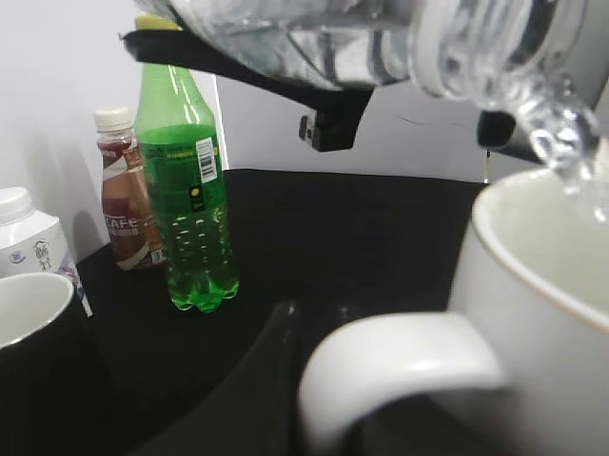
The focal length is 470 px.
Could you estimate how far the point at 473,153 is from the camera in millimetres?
649

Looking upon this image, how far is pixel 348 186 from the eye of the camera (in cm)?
65.6

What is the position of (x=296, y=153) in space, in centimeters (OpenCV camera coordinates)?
(-1.3, -9.3, 73.7)

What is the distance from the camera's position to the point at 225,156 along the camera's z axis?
77.5cm

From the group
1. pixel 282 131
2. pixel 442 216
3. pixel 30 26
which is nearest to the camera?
pixel 30 26

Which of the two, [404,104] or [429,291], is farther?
[404,104]

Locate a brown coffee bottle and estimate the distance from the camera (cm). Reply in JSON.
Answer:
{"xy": [122, 190], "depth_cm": 44.6}

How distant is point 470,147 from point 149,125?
45.6 cm

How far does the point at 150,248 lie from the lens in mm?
468

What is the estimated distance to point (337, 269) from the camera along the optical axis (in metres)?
0.455

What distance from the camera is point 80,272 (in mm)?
482

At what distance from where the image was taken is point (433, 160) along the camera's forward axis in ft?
2.195

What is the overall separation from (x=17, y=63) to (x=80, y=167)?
0.383ft

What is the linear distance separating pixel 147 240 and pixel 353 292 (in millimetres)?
208

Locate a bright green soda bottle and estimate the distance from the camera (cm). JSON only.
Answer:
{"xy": [186, 199], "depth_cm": 36.4}

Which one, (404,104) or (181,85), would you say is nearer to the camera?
(181,85)

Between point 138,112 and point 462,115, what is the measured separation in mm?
445

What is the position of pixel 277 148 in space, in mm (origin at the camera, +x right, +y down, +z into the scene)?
(-43, -102, 747)

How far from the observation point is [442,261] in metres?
0.456
